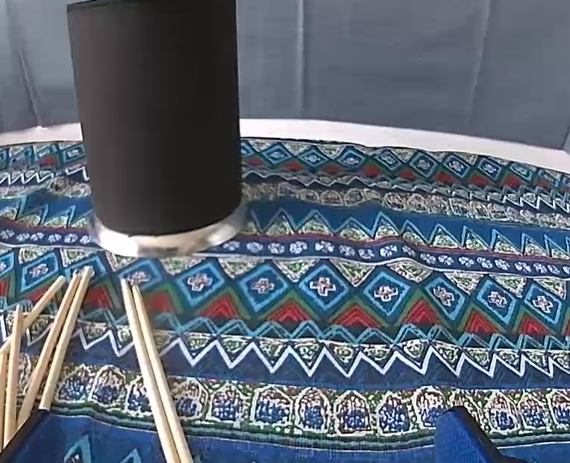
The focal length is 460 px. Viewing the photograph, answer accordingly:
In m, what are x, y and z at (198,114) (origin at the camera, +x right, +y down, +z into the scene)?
(-0.051, -0.071, 0.266)

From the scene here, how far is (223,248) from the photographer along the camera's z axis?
0.302 m

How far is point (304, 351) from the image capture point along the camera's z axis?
8.67 inches

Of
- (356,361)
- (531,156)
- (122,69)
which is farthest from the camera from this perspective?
(531,156)

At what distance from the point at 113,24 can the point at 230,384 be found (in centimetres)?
20.1

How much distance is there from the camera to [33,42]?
486mm

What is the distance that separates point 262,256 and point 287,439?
5.49 inches

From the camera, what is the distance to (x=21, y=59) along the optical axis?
0.497m

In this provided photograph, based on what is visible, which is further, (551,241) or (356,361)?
(551,241)

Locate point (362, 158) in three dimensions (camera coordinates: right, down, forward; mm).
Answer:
(77, -73, 448)

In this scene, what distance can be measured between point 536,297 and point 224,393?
0.685 feet

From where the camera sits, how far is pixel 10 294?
0.249m

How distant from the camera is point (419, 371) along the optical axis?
207 mm

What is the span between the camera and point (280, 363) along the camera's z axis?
0.213m

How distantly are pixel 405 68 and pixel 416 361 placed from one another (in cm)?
37.8

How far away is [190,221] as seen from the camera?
0.962ft

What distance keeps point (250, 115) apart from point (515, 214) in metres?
0.314

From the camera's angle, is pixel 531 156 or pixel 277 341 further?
pixel 531 156

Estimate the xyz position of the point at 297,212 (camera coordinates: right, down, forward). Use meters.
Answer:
(0.009, -0.014, 0.339)

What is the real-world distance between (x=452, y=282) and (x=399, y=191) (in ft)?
0.430

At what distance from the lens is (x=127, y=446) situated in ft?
0.545

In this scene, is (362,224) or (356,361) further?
(362,224)

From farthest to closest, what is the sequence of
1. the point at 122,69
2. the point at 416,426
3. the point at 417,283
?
the point at 417,283 → the point at 122,69 → the point at 416,426
